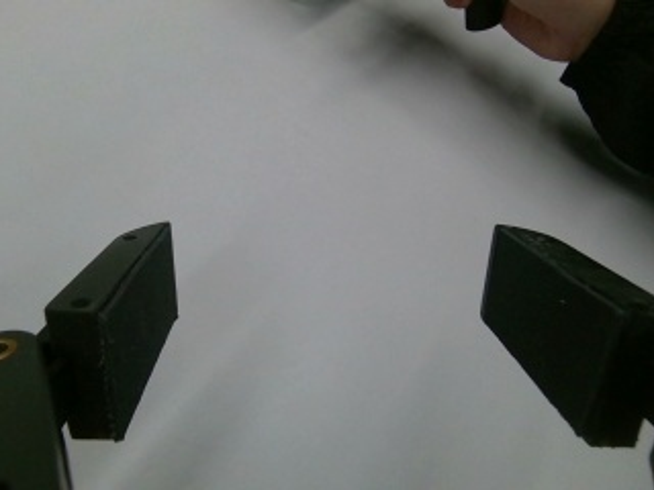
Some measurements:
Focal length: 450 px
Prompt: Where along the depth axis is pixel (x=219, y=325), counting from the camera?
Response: approximately 0.178 m

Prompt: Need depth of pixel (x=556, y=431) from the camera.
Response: approximately 0.207 m

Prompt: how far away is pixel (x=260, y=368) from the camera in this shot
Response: approximately 0.175 m

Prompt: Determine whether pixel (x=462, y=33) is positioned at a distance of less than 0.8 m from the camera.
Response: yes

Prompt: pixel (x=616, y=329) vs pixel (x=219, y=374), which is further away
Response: pixel (x=219, y=374)

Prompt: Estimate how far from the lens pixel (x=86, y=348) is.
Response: approximately 0.065 m

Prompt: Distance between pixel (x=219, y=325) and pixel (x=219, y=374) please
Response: approximately 0.020 m

